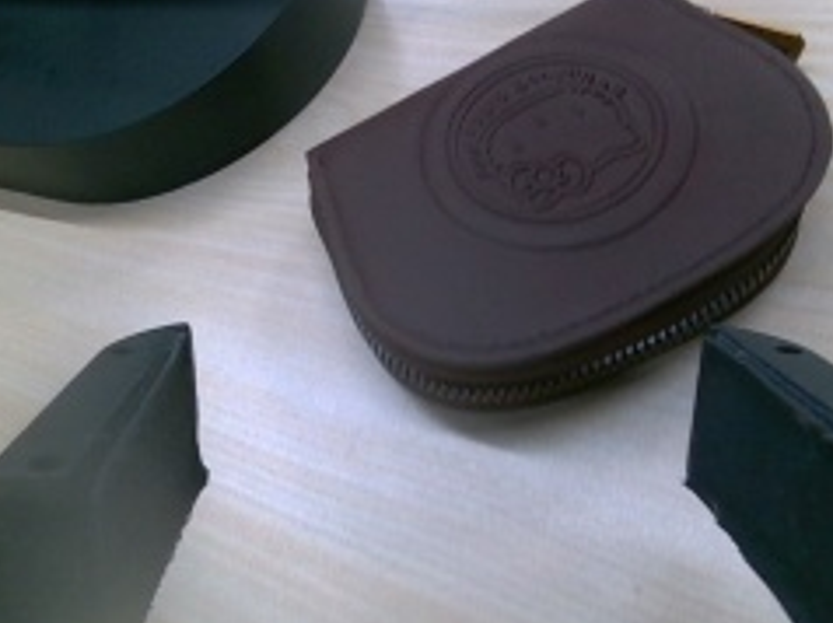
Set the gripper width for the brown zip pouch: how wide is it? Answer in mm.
106 millimeters

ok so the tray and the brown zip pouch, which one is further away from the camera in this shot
the tray

